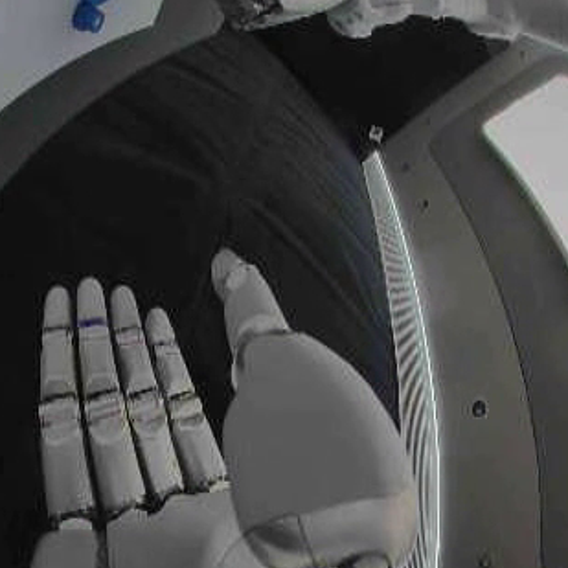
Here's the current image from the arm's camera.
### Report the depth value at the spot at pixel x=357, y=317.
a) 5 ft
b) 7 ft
a

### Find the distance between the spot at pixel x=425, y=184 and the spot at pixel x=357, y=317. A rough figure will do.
5 ft.

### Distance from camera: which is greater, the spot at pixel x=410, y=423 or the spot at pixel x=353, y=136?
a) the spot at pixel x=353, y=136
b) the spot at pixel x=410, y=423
a

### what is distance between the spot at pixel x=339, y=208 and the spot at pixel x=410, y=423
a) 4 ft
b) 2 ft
a

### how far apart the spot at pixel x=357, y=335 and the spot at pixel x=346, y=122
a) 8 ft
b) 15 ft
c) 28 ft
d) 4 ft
a

